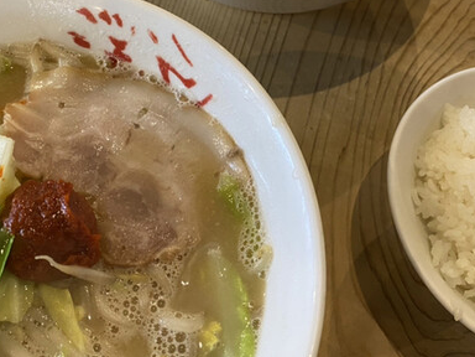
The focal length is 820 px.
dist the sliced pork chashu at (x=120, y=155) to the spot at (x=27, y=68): 2.3 inches.
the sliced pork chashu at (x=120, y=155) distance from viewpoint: 13.6 inches.
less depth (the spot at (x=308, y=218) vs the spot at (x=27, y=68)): The spot at (x=308, y=218).
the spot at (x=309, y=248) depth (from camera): 12.1 inches.
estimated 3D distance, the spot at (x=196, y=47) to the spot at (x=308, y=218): 3.4 inches.
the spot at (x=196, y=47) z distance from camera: 13.4 inches.
